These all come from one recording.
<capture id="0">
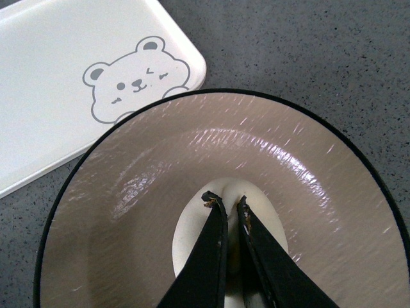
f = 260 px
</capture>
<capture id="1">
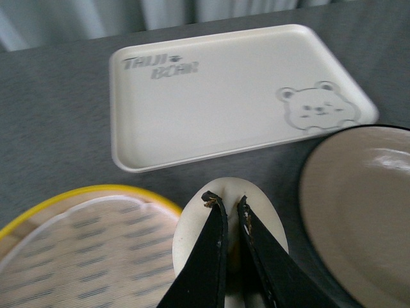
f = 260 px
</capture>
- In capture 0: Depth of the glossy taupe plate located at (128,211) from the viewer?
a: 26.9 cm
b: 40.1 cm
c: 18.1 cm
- c
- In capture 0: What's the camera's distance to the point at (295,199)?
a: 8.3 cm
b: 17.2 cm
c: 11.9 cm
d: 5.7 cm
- b
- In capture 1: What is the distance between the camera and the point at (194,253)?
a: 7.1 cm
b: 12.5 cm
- a
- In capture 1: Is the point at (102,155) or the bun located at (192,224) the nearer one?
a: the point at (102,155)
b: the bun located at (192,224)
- b
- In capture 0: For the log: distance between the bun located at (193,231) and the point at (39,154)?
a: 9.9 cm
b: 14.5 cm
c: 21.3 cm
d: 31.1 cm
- c
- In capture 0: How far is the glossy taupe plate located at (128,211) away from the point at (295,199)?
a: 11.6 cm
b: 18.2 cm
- a
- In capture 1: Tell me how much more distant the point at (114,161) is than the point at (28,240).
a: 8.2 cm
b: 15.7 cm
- a
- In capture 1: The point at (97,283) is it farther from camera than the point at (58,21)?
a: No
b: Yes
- a
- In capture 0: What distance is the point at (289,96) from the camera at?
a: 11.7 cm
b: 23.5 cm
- b
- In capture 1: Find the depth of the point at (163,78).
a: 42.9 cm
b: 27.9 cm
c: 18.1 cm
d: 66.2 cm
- a
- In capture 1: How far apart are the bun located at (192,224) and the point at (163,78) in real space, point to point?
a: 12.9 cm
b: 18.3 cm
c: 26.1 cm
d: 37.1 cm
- d
